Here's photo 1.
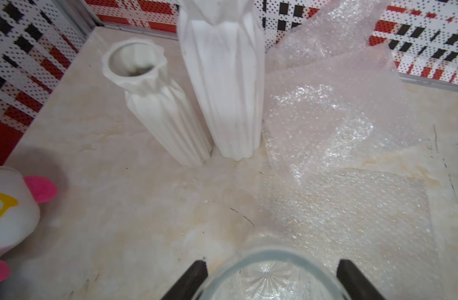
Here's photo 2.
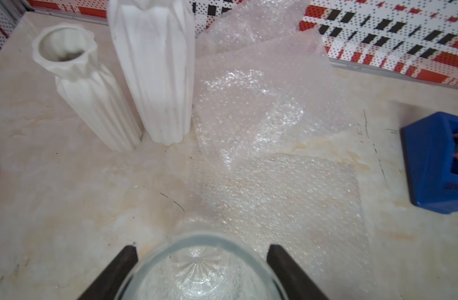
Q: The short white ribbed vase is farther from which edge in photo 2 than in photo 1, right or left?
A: right
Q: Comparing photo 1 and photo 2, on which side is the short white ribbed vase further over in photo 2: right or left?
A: left
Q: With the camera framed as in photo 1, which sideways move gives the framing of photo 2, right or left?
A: right
